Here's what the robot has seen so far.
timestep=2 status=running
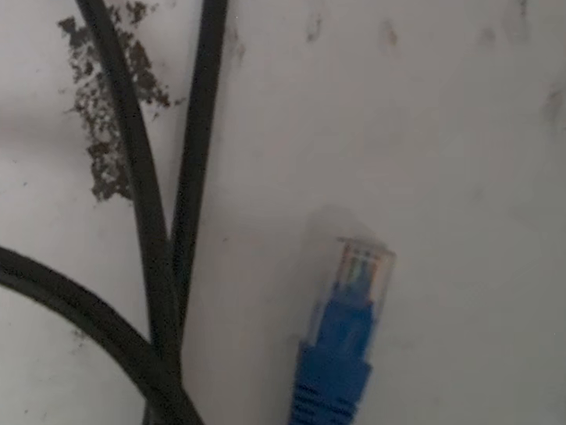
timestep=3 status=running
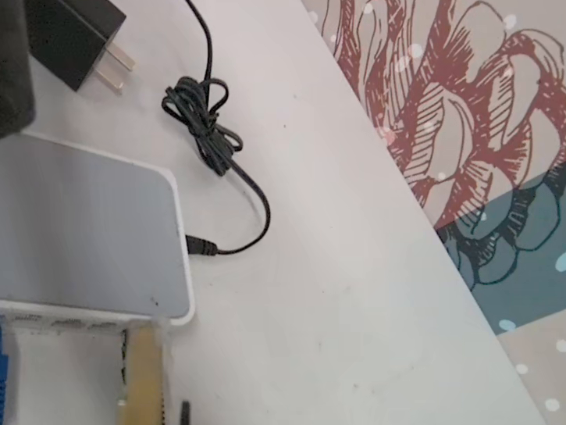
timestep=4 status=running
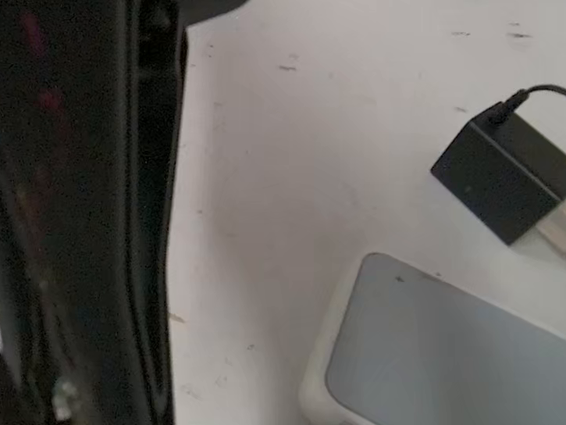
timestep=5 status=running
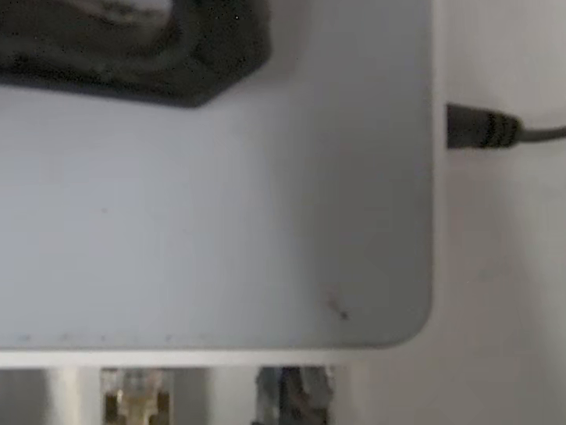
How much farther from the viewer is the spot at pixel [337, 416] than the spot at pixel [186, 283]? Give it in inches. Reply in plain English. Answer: Looks like 1.3 inches.
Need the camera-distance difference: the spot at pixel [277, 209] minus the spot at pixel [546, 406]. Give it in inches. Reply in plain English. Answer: -2.0 inches.
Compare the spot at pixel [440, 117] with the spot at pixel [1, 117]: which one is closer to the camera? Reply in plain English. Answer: The spot at pixel [1, 117] is in front.
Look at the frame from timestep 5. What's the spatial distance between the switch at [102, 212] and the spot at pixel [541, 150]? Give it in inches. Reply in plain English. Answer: Estimated: 4.2 inches.
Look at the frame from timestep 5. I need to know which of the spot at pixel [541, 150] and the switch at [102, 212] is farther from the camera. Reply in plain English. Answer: The spot at pixel [541, 150] is more distant.
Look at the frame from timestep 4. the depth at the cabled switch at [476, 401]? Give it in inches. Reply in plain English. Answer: About 8.2 inches.
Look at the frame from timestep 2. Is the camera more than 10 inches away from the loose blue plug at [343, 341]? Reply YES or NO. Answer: NO
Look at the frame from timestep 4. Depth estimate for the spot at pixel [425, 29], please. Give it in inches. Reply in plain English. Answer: Maybe 14.3 inches.
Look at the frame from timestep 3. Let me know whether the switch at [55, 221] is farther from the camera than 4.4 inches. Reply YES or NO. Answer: YES
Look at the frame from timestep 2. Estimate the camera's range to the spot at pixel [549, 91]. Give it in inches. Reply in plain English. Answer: It's roughly 5.1 inches from the lens.
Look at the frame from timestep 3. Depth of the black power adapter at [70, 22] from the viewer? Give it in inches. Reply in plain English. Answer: That's 8.7 inches.
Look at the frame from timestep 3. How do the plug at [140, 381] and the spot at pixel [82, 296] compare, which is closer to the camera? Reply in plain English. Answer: The plug at [140, 381] is closer.
